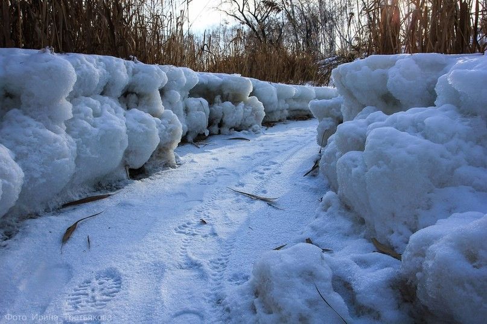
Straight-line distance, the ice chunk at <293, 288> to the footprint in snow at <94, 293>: 2 feet.
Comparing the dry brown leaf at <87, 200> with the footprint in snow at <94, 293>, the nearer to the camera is the footprint in snow.
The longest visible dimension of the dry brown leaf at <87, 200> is 1 foot.
